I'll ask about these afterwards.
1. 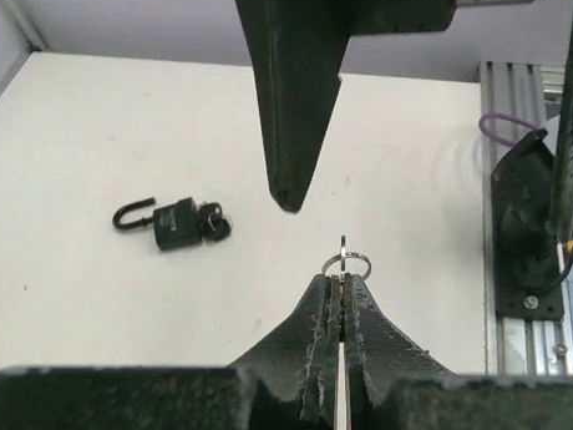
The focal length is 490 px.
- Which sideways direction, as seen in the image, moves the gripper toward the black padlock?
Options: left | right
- left
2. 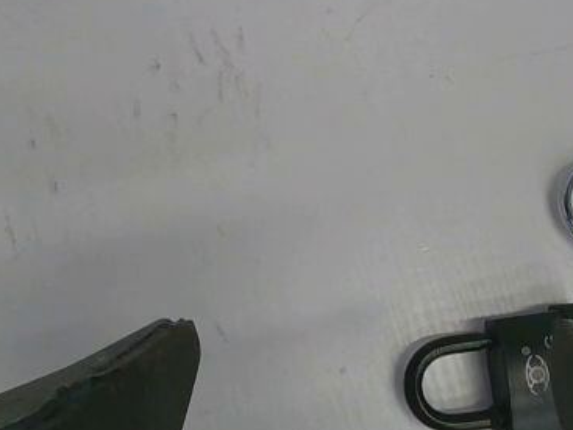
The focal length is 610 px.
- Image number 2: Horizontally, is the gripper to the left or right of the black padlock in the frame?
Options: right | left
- left
